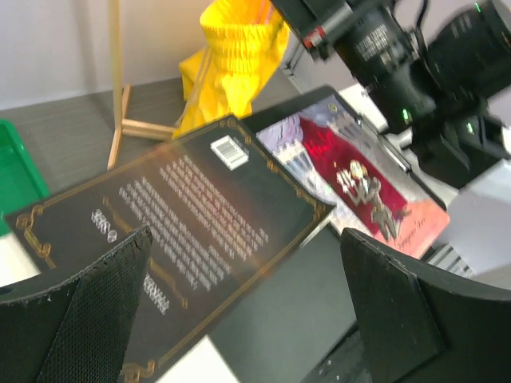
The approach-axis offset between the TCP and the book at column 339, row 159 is 16.2 cm.
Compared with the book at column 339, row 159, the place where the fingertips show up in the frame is lower.
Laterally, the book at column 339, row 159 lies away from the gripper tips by 9.5 cm right.
